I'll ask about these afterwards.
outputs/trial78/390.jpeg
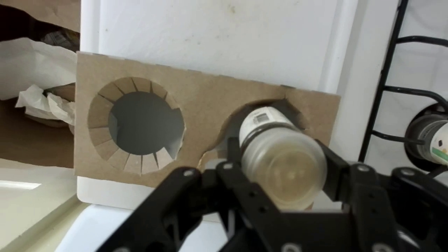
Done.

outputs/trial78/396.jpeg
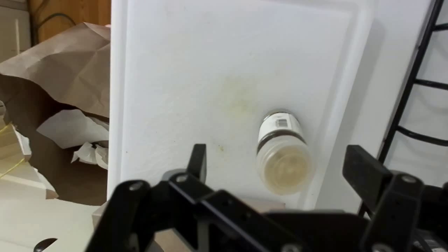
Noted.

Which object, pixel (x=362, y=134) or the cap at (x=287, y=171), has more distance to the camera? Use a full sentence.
Of pixel (x=362, y=134) and the cap at (x=287, y=171), the one with the larger depth is pixel (x=362, y=134).
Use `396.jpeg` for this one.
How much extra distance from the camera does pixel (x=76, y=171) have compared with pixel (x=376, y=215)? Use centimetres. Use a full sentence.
Subtracting the depth of pixel (x=376, y=215) from that of pixel (x=76, y=171) gives 53.9 cm.
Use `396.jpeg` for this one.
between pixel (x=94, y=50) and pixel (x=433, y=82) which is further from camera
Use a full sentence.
For pixel (x=94, y=50) versus pixel (x=433, y=82), the deeper object is pixel (x=94, y=50).
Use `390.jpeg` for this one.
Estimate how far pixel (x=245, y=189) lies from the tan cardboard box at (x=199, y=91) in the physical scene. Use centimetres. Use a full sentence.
The actual distance between the tan cardboard box at (x=199, y=91) and pixel (x=245, y=189) is close to 12.0 cm.
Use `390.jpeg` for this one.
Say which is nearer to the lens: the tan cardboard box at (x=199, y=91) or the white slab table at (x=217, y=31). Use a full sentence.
Of the tan cardboard box at (x=199, y=91) and the white slab table at (x=217, y=31), the shallower in depth is the tan cardboard box.
